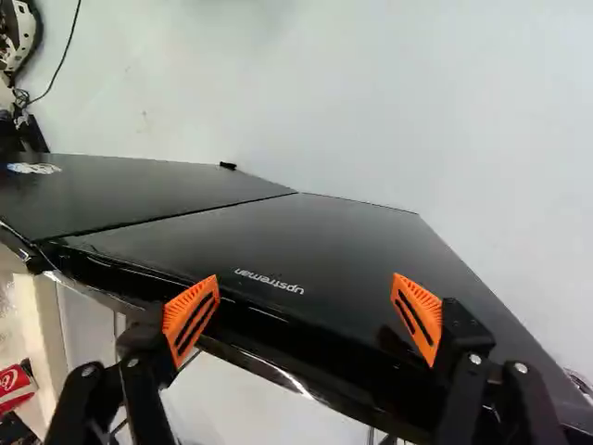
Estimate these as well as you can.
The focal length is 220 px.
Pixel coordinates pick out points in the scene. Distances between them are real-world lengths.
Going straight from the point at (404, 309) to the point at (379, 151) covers 767 mm.
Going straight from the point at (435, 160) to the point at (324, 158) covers 392 mm.
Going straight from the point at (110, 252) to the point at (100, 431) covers 174 mm.
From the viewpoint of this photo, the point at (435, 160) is 761 mm away.
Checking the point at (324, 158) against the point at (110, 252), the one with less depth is the point at (110, 252).
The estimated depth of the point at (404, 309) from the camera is 159 mm.
